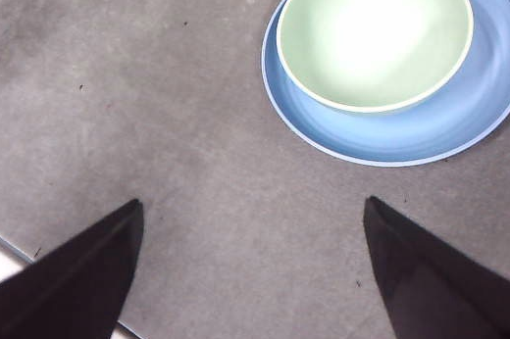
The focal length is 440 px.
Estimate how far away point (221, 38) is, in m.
0.422
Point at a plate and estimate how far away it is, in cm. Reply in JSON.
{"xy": [495, 93], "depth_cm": 32.8}
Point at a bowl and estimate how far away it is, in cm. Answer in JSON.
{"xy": [373, 30], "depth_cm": 38.6}
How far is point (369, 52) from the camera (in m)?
0.378
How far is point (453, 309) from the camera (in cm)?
7.8
